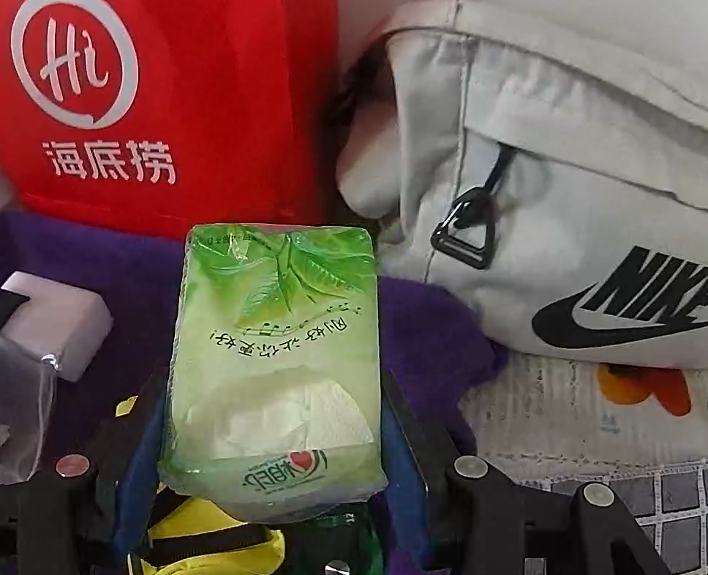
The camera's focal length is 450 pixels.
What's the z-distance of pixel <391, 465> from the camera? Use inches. Roughly 3.6 in from the viewpoint.
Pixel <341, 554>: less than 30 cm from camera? Yep
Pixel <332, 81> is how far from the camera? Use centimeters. Somewhere near 25.1 cm.
